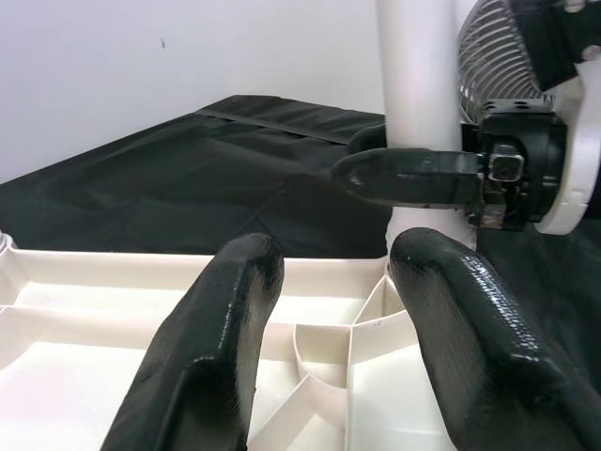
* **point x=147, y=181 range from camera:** 46 cm.
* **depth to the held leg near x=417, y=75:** 17 cm.
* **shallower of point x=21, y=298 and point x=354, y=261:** Point x=354, y=261.
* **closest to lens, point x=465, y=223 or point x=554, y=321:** Point x=465, y=223.
